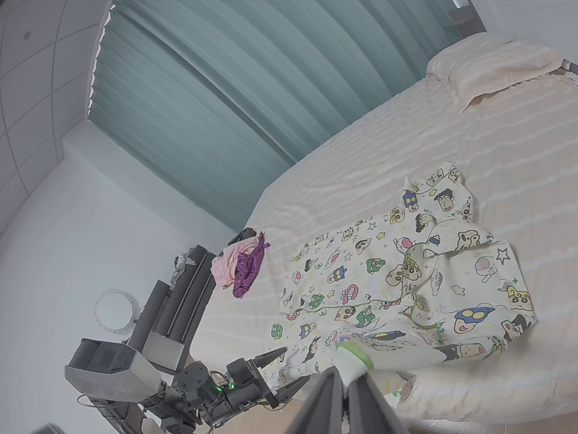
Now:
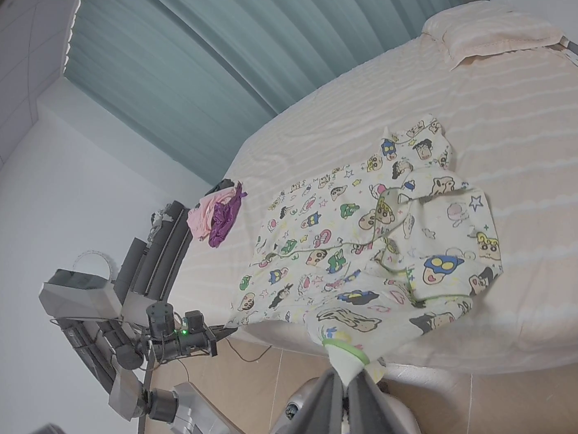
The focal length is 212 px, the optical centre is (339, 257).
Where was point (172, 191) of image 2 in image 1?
[194, 235]
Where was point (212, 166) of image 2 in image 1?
[233, 211]
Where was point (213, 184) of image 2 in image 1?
[235, 231]
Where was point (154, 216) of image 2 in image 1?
[177, 259]
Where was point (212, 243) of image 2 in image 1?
[236, 293]
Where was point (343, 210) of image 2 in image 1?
[369, 265]
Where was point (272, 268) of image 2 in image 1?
[301, 322]
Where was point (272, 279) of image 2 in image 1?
[302, 333]
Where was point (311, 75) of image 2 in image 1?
[323, 122]
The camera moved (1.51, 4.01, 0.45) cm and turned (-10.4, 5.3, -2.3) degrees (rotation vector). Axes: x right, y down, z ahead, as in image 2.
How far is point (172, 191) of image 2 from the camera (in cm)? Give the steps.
Same point in image 1: (194, 235)
Lens distortion: too large to triangulate
Depth by eye ≈ 215.5 cm
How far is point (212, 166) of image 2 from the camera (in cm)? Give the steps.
Same point in image 1: (233, 211)
Lens distortion: too large to triangulate
Depth by eye ≈ 226.4 cm
